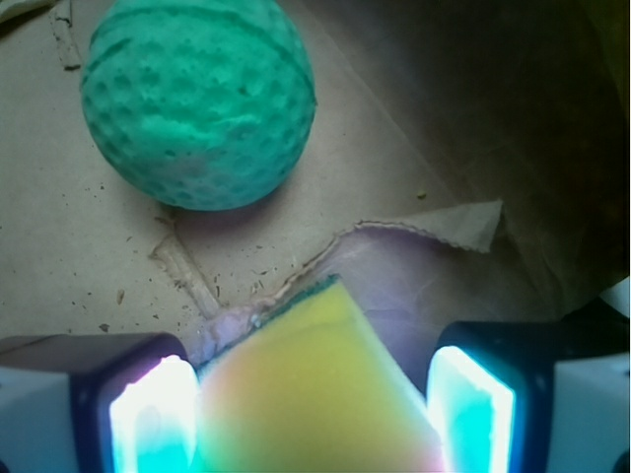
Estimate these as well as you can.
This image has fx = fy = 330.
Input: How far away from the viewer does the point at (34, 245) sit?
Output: I'd say 2.7 inches.
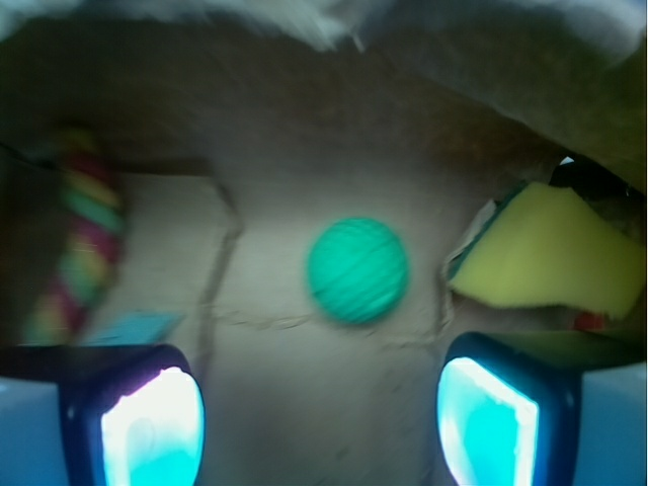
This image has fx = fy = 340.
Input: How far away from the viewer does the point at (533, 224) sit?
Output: I'd say 4.4 inches.
